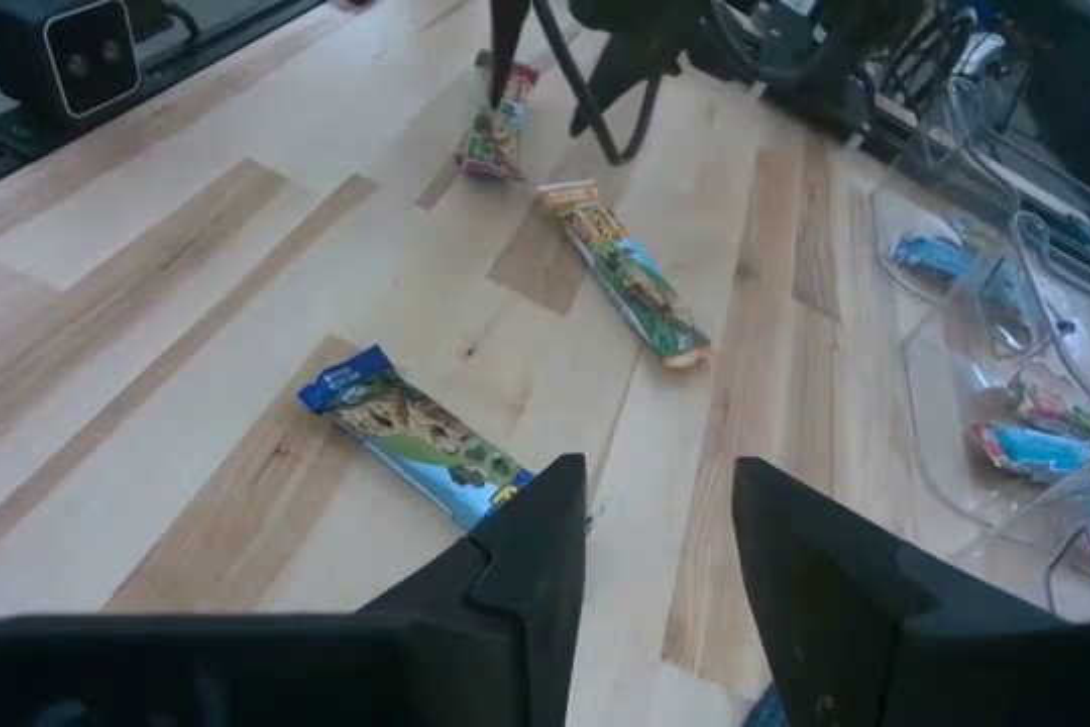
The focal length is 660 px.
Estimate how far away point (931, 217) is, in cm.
59.3
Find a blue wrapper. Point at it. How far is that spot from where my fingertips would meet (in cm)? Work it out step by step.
Where the fingertips would meet: pixel (662, 481), depth ≈ 10.9 cm
Blue wrapper: pixel (461, 471), depth ≈ 25.0 cm
Forward = object depth − fingertip depth = 25.0 − 10.9 = 14.1 cm
Right of the fingertips ≈ -6.3 cm
Down from the fingertips ≈ 2.0 cm
Distance = √(forward² + right² + down²) = √(14.1² + (-6.3)² + 2.0²) = 15.6 cm
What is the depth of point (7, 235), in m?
0.252
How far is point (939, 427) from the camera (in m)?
0.418
